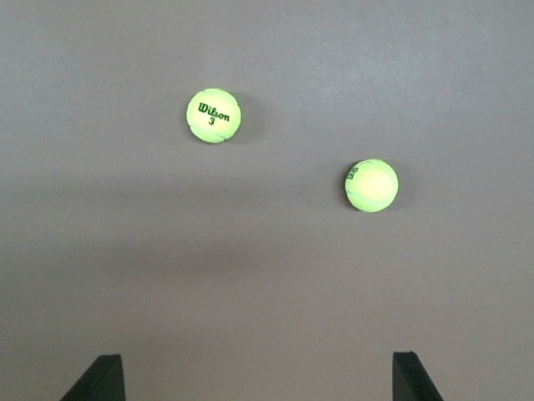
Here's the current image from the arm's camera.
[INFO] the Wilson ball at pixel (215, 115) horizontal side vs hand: left
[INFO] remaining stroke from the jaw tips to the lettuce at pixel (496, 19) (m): Can't see any lettuce.
